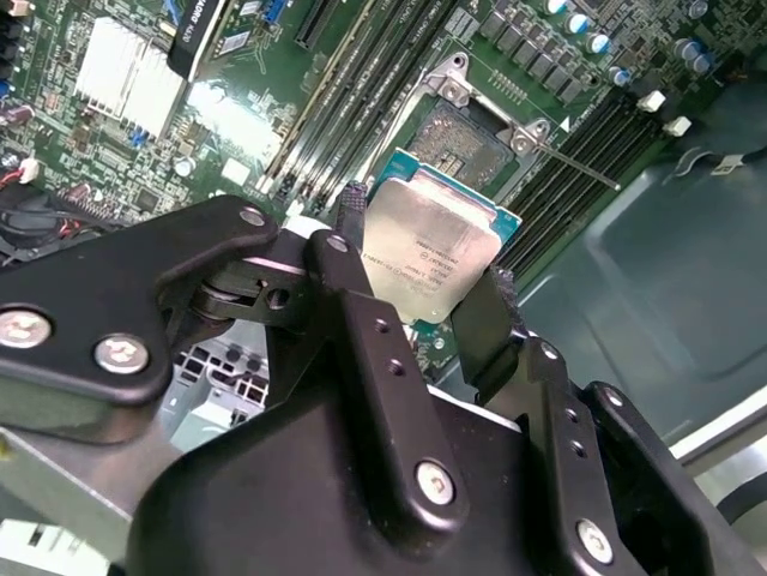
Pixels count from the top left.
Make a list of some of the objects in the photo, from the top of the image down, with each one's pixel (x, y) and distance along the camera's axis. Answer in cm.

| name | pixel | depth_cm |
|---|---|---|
| green motherboard | [142, 109] | 24.2 |
| metal CPU socket | [448, 141] | 25.3 |
| metal CPU socket | [427, 243] | 14.3 |

